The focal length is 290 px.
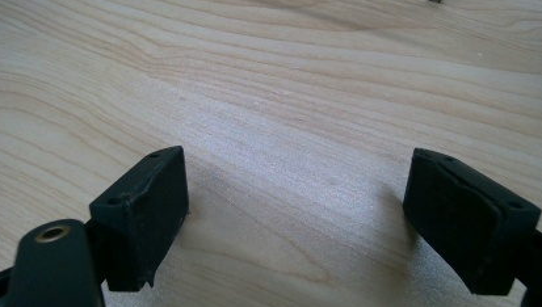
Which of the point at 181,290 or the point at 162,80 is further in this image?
the point at 162,80

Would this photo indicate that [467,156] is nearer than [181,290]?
No

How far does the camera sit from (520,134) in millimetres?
117

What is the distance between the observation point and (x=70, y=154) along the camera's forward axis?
0.113m

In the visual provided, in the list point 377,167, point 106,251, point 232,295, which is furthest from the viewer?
point 377,167

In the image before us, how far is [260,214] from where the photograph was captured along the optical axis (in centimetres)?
10.2

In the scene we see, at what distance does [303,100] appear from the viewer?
12.5 centimetres

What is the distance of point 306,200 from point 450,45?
0.361 feet

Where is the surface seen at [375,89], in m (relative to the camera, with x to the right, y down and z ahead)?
(0.047, -0.028, 0.127)

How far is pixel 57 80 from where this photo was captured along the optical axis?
131mm

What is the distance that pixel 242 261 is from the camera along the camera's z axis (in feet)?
0.311

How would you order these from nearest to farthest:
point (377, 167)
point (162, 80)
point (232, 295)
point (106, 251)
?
1. point (106, 251)
2. point (232, 295)
3. point (377, 167)
4. point (162, 80)

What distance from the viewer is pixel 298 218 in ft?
0.332

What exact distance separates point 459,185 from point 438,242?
18mm

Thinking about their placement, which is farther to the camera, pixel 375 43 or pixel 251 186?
pixel 375 43

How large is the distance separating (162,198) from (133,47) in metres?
0.100

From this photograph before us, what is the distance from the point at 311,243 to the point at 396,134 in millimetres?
58

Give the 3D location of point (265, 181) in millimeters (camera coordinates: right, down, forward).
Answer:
(-2, 11, 108)

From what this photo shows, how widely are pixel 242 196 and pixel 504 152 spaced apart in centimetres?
10.6

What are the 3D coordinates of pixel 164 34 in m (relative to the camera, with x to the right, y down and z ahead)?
(-0.054, -0.060, 0.144)

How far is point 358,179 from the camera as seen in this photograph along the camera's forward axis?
10.8 cm

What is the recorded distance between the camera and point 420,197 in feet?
0.272
